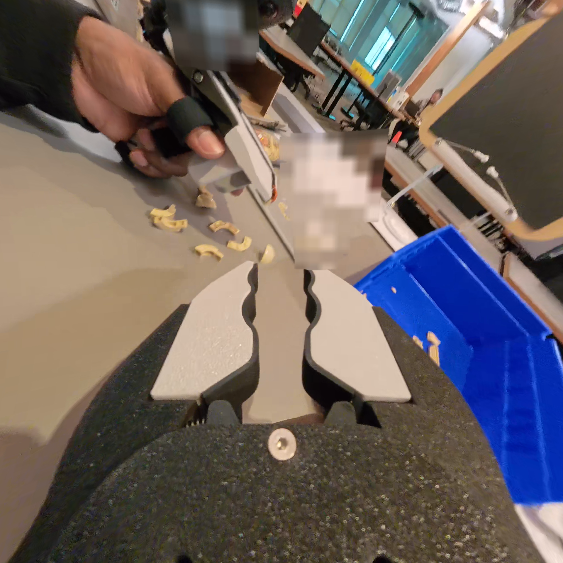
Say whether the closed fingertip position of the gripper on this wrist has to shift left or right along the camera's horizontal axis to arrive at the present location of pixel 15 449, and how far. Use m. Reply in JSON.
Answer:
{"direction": "left", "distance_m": 0.125}

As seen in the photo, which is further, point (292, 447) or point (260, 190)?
point (260, 190)

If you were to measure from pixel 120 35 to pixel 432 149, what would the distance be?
1.777 ft

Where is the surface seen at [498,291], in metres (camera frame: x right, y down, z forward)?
(0.342, 0.015, 0.372)

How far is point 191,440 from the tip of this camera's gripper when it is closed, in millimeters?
105

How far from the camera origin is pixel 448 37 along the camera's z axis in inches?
180.55

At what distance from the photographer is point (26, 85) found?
18.0 cm

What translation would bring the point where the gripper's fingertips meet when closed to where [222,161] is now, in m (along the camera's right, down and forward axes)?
(-0.047, -0.086, 0.045)

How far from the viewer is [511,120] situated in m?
0.42

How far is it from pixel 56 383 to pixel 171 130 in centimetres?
18.3

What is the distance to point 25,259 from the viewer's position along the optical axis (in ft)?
0.50

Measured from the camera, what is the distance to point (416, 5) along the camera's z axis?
4855 mm

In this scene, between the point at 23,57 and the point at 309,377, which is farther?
the point at 23,57

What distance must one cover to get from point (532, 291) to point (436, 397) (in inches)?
78.85

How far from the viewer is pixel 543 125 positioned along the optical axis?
400 mm

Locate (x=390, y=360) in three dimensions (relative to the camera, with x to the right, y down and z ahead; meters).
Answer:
(0.033, 0.024, 0.073)

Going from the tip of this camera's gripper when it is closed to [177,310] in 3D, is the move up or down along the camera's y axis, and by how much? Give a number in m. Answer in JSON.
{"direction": "down", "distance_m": 0.021}

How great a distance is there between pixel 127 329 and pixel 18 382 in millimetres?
54

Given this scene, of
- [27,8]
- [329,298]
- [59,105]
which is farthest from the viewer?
[59,105]

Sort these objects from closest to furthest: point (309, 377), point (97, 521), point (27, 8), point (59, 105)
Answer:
point (97, 521)
point (309, 377)
point (27, 8)
point (59, 105)

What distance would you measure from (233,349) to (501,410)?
335 millimetres

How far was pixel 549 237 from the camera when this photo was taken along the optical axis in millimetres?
401

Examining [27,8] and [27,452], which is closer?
[27,452]

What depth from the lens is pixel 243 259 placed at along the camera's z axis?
9.96 inches

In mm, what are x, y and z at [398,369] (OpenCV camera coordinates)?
(35, 26, 70)

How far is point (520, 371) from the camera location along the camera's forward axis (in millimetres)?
297
